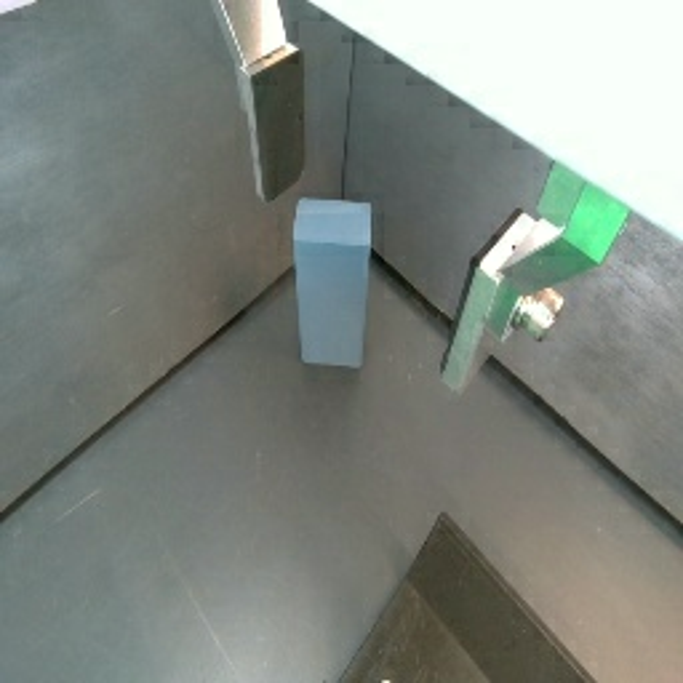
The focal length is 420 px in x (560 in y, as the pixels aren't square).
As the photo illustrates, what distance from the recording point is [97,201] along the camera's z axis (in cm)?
29.9

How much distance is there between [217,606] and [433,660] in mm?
132

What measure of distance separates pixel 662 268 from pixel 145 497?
1.233 ft

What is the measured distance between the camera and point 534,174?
324 mm

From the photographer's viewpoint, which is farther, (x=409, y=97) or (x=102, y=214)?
(x=409, y=97)

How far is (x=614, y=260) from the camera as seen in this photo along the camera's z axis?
0.296 metres

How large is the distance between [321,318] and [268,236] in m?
0.097

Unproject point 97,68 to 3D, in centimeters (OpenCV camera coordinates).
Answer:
(-17.0, -14.9, 29.7)

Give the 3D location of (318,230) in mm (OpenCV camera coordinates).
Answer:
(-9, -55, 268)

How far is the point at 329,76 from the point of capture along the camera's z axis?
394mm

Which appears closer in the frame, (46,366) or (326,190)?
(46,366)

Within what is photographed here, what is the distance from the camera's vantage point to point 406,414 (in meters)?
0.323

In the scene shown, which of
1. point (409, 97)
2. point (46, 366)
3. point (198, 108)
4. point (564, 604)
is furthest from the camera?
point (409, 97)

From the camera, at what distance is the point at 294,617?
10.09 inches

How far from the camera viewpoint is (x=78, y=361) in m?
0.297

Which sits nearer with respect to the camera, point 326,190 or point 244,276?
point 244,276

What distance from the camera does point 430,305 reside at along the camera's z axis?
37.3 centimetres

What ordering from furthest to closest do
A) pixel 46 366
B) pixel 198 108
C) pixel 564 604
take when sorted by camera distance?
1. pixel 198 108
2. pixel 46 366
3. pixel 564 604

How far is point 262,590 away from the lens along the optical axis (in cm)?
26.3

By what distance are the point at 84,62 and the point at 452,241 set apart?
11.66 inches

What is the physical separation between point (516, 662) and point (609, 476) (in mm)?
137

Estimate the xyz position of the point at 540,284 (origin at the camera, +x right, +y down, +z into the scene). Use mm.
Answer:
(49, -11, 98)

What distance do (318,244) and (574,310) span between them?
7.68 inches
